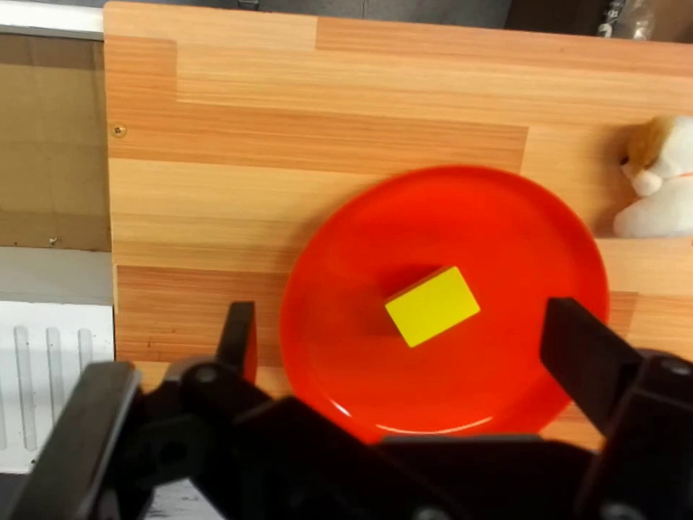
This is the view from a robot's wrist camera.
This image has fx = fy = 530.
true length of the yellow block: 46mm
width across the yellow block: 31mm
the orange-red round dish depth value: 301mm
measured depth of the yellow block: 295mm
